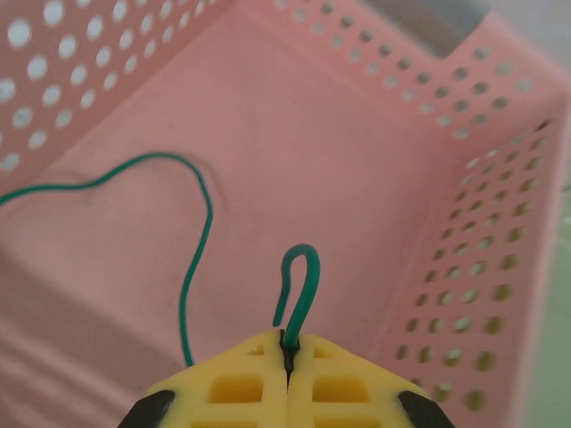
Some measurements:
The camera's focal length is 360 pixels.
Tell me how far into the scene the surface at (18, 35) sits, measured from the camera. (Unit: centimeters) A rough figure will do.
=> About 12 centimeters.
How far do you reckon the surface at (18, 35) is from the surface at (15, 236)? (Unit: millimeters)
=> About 84 millimeters.
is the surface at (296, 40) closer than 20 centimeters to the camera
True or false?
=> False.
